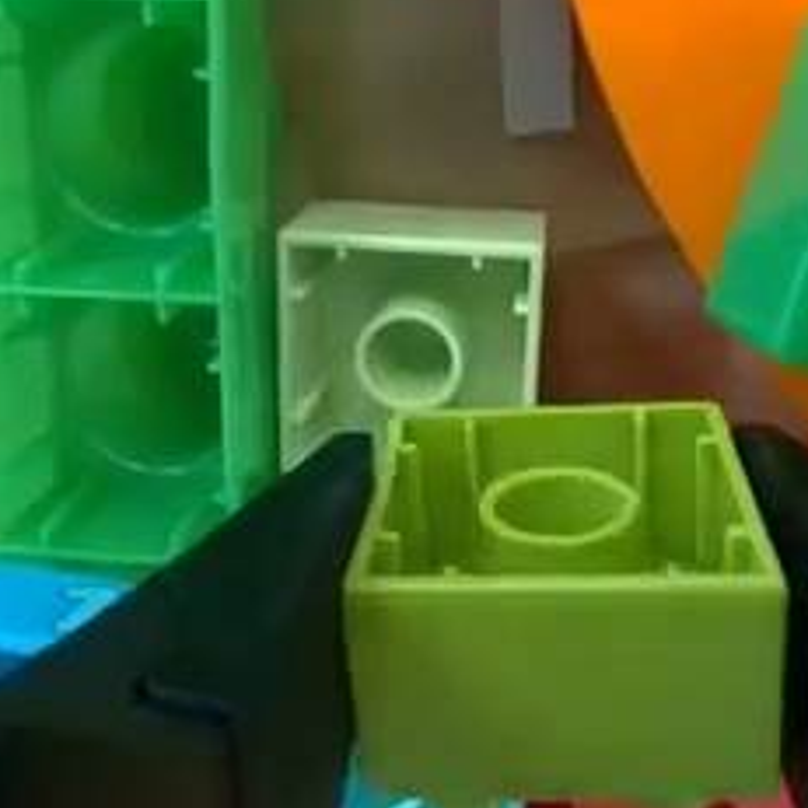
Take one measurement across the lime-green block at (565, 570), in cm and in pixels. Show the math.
Actual size ≈ 3.4 cm
Endpoints: (563, 411), (569, 799)
Size in the image = √((569 − 563)² + (799 − 411)²) = 388 px
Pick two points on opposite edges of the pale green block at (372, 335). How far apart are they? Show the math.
Actual size ≈ 3.0 cm
Endpoints: (281, 335), (536, 335)
Size in the image = 536 − 281 = 255 px
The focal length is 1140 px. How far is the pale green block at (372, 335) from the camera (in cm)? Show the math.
Depth = focal length × actual size / size in the image = 1140 × 3.0 / 255 = 13.4 cm
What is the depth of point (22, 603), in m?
0.122
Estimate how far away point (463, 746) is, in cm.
8.6
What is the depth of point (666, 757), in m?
0.084
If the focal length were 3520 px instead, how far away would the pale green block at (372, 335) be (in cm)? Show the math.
Depth = focal length × actual size / size in the image = 3520 × 3.0 / 255 = 41.4 cm
